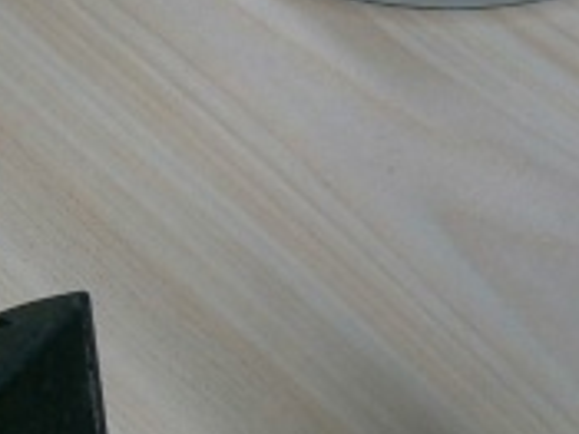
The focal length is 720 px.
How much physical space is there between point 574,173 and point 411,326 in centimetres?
5.4

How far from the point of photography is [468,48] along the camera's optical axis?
0.181 meters

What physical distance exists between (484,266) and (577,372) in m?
0.032

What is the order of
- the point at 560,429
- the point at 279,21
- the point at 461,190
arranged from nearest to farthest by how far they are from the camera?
the point at 560,429, the point at 461,190, the point at 279,21

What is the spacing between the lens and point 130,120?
18.6 centimetres

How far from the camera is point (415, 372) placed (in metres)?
0.156

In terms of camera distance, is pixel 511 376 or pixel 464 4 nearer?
pixel 511 376

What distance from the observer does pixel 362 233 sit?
0.169 meters

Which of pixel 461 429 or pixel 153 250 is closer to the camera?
pixel 461 429

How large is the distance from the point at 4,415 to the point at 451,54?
0.143m

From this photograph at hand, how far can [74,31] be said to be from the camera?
196 mm

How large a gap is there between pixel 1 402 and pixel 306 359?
0.096 metres

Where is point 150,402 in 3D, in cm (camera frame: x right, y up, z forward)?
(-3.0, -4.1, 16.2)

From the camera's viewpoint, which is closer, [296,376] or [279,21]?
[296,376]

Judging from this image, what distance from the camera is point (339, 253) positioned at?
16.8 cm

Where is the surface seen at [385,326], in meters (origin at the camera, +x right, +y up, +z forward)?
(0.022, -0.025, 0.161)

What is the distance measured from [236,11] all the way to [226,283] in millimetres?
72

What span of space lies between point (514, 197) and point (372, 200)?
1.34 inches

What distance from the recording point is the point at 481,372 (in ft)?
0.506

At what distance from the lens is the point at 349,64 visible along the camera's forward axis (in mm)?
184

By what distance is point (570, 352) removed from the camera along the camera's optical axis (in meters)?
0.153

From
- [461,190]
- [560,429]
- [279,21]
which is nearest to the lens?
[560,429]

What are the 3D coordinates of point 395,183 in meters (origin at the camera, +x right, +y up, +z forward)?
(0.026, 0.008, 0.172)
